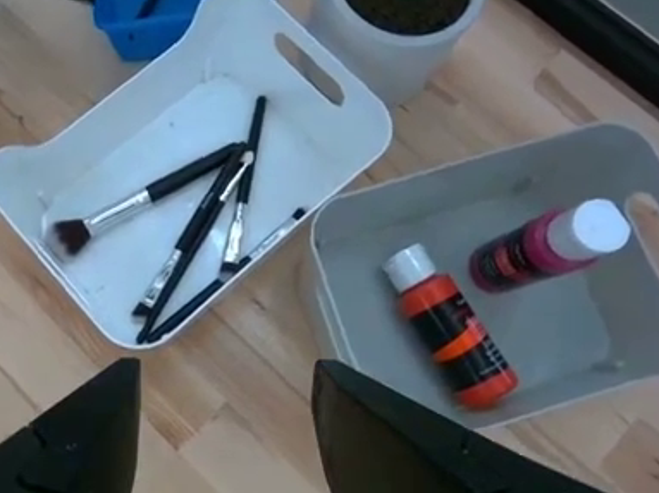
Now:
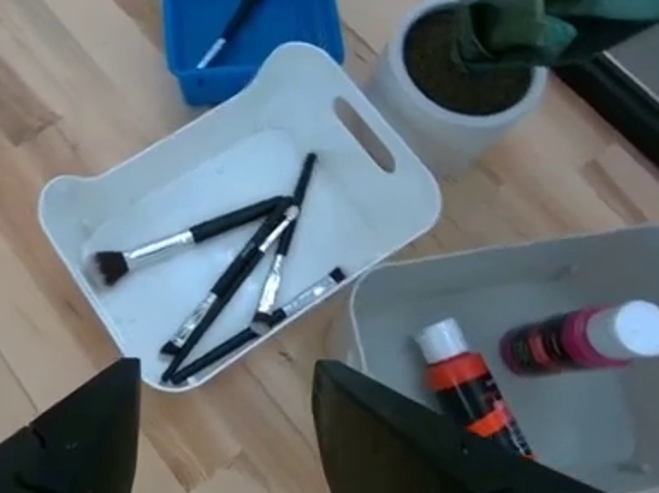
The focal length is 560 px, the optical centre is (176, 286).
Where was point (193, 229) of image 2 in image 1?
[149, 188]
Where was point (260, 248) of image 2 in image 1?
[220, 197]
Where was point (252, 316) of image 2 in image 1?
[219, 267]
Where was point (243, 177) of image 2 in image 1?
[195, 129]
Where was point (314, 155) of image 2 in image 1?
[264, 97]
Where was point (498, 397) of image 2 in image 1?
[470, 314]
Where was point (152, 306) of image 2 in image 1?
[118, 270]
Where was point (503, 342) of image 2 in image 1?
[471, 261]
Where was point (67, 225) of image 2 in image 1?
[22, 199]
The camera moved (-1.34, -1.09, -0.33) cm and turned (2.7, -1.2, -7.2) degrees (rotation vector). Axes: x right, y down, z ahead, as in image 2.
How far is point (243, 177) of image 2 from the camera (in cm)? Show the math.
Match in image 1: (195, 129)
Lens distortion: small
With the camera's turn undone = (195, 129) rotated by (-2.7, 1.2, 7.2) degrees = (224, 161)
Shift in x = 224 - 243 = -19 px
Pixels from centre = 224 - 176 = 48 px
Depth = (focal length * move right - pixels from centre * move ahead) / shift = (560 * (-1.34) - 48 * (-0.33)) / (-19) = (-750.4 - (-15.84)) / (-19) = -734.56 / (-19) = 38.7 cm
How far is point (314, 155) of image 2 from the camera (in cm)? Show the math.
Match in image 1: (264, 97)
Lens distortion: small
With the camera's turn undone = (264, 97) rotated by (-2.7, 1.2, 7.2) degrees = (296, 138)
Shift in x = 296 - 314 = -18 px
Pixels from centre = 296 - 176 = 120 px
Depth = (focal length * move right - pixels from centre * move ahead) / shift = (560 * (-1.34) - 120 * (-0.33)) / (-18) = (-750.4 - (-39.6)) / (-18) = -710.8 / (-18) = 39.5 cm
